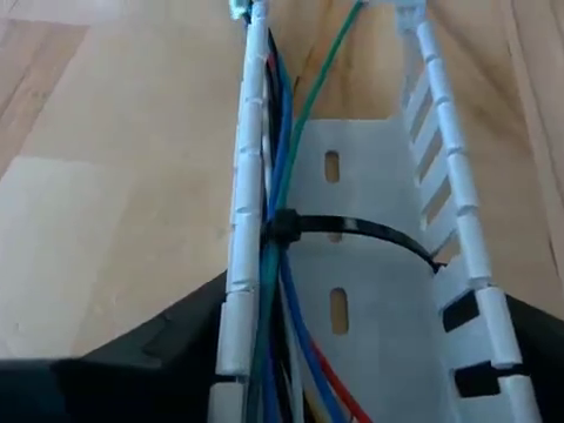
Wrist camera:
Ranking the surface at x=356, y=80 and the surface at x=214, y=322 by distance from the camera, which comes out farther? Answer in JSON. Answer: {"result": "surface at x=356, y=80"}
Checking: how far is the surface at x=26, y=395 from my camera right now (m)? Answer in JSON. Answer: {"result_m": 0.037}
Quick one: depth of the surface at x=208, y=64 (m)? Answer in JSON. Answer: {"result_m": 0.152}
